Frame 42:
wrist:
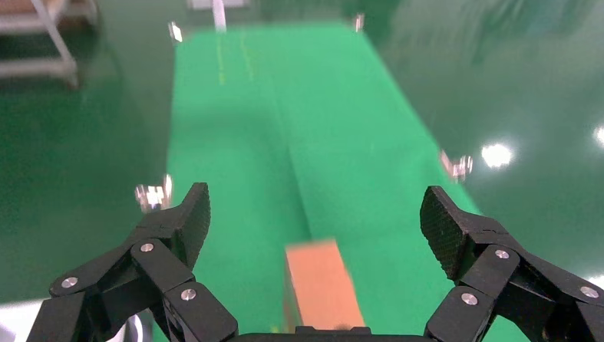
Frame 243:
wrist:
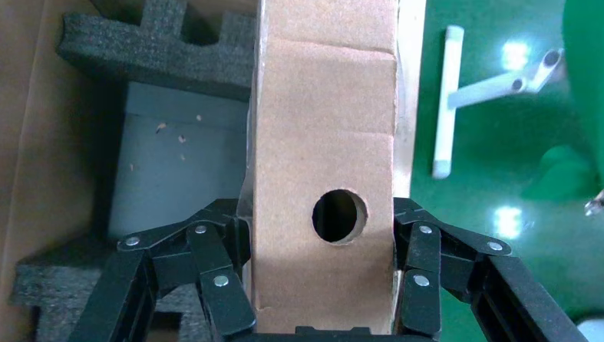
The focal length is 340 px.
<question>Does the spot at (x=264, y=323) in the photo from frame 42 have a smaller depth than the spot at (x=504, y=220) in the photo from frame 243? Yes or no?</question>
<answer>Yes.</answer>
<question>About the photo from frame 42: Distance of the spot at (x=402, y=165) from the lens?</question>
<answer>0.7m.</answer>
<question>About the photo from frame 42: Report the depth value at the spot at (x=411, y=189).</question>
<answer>0.7m.</answer>
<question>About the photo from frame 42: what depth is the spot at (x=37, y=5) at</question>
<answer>1.4m.</answer>
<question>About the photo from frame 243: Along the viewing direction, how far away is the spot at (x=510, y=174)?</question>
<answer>1.4m.</answer>
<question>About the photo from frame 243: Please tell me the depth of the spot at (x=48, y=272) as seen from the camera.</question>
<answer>0.3m.</answer>
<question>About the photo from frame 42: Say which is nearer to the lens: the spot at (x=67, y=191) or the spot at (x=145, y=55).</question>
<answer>The spot at (x=67, y=191).</answer>
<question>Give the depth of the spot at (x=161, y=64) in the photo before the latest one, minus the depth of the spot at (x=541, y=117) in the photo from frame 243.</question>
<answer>0.4m.</answer>
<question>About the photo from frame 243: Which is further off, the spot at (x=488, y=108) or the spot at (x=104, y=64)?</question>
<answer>The spot at (x=488, y=108).</answer>
